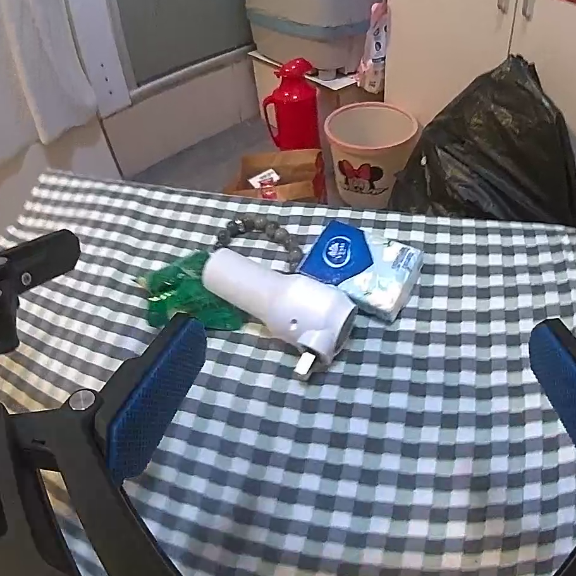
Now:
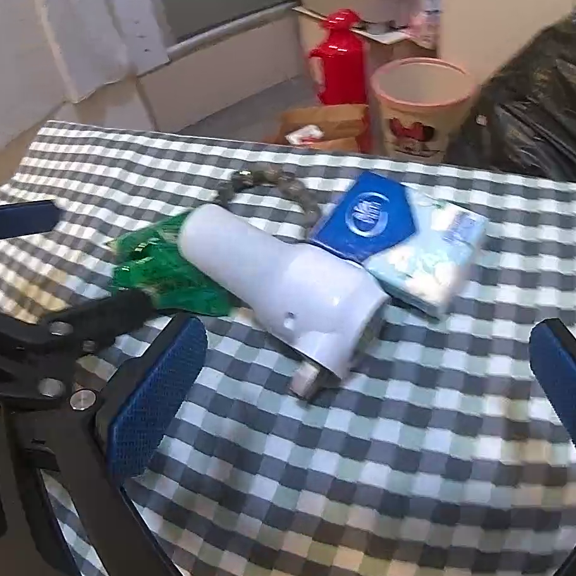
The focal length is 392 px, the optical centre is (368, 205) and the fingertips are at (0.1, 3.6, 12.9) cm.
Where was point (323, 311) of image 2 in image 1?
[315, 317]
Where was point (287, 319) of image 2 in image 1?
[292, 324]
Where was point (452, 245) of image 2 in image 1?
[398, 270]
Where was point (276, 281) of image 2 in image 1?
[280, 301]
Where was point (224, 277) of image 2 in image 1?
[239, 301]
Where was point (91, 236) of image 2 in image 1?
[113, 274]
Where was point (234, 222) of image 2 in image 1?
[243, 262]
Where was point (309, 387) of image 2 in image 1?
[308, 371]
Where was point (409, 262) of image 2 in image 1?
[369, 283]
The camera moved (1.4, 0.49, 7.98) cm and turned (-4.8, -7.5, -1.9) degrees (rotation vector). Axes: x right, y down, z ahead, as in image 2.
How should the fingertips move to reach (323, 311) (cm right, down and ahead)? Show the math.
Match in image 1: (315, 317)
Lens distortion: small
With the camera's turn undone = (315, 317) rotated by (4.8, 7.5, 1.9) degrees = (364, 280)
Shift in x = 364 - 323 = 41 px
Pixels from centre = 364 - 368 = -4 px
Depth = (focal length · move right - pixels from centre · move ahead) / shift = (392 · 1.4 - (-4) · 7.98) / 41 = (548.8 - (-31.92)) / 41 = 580.72 / 41 = 14.2 cm
Right of the camera ≈ -1.7 cm
Down from the camera ≈ 4.0 cm
From the fingertips = (right, down, depth) - fingertips = (-1.7, 4.0, 14.2) - (0.1, 3.6, 12.9) = (-1.8, 0.4, 1.3) cm
Between the fingers? maybe
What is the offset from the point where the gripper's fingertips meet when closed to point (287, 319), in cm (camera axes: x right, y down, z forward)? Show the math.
Match in image 1: (292, 324)
Lens distortion: small
With the camera's turn undone = (292, 324) rotated by (4.8, 7.5, 1.9) degrees = (342, 286)
Shift in x = 342 - 287 = 55 px
Pixels from centre = 342 - 368 = -26 px
Depth = (focal length · move right - pixels from centre · move ahead) / shift = (392 · 1.4 - (-26) · 7.98) / 55 = (548.8 - (-207.48)) / 55 = 756.28 / 55 = 13.8 cm
Right of the camera ≈ -3.0 cm
Down from the camera ≈ 4.2 cm
From the fingertips = (right, down, depth) - fingertips = (-3.0, 4.2, 13.8) - (0.1, 3.6, 12.9) = (-3.1, 0.6, 0.9) cm
Between the fingers? maybe
